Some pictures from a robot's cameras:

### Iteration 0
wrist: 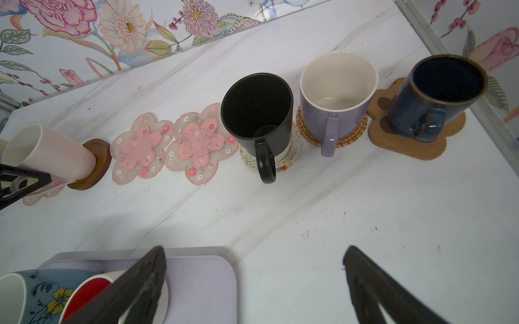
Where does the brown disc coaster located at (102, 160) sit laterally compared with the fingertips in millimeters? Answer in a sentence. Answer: Relative to the jaws, the side-to-side position of the brown disc coaster located at (102, 160) is 317 millimeters to the left.

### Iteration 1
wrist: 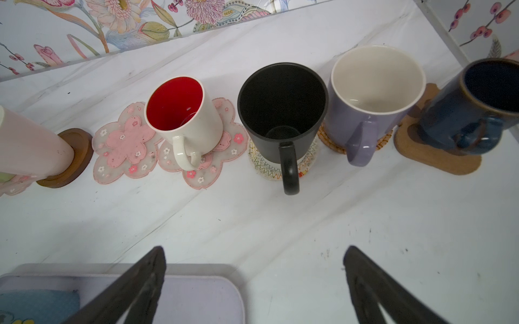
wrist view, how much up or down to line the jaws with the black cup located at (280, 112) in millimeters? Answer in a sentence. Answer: In the wrist view, the vertical jog that puts the tool tip in line with the black cup located at (280, 112) is 22 millimeters up.

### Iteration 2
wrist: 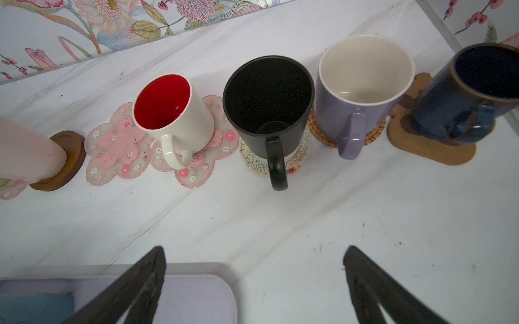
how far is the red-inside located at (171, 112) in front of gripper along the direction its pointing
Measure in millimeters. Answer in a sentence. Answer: The axial distance from the jaws to the red-inside located at (171, 112) is 217 millimeters.
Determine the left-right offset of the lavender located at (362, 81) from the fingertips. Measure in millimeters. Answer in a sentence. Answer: For the fingers to line up with the lavender located at (362, 81), the hand should shift 147 millimeters to the right.

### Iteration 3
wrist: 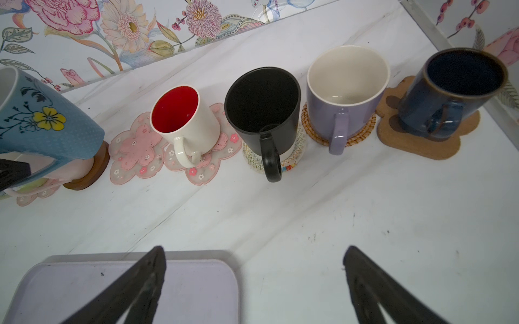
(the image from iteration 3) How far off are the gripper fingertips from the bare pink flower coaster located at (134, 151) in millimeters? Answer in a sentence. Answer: The bare pink flower coaster located at (134, 151) lies roughly 370 millimeters from the fingertips.
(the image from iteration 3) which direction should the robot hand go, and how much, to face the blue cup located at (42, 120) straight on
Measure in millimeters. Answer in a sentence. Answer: The sideways and vertical offset from the gripper's axis to the blue cup located at (42, 120) is 227 millimeters to the left and 28 millimeters up.

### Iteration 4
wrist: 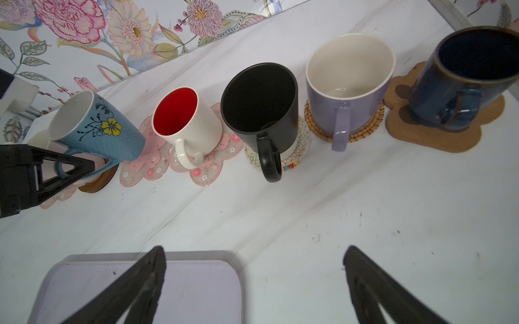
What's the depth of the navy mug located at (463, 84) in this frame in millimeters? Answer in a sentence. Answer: Relative to the camera, the navy mug located at (463, 84) sits at a depth of 158 millimeters.
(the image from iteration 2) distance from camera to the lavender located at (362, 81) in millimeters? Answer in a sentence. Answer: The image puts the lavender located at (362, 81) at a depth of 237 millimeters.
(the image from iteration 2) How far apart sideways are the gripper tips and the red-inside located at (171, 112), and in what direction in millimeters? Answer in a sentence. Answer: With respect to the gripper tips, the lateral displacement of the red-inside located at (171, 112) is 123 millimeters to the left.
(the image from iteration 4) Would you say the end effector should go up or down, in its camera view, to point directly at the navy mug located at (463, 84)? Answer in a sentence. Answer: In the wrist camera frame, the gripper points at the navy mug located at (463, 84) by going up.
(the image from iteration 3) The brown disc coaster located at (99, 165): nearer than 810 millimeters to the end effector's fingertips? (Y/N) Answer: Y.
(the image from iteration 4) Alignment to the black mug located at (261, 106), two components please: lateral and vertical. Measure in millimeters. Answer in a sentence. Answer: In the wrist camera view, aligning the jaws with the black mug located at (261, 106) takes a move of 15 millimeters to the right and 26 millimeters up.
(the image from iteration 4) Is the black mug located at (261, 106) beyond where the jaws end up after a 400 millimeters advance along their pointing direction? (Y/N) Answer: N.
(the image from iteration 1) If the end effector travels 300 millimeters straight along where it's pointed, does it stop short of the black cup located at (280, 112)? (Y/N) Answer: N.
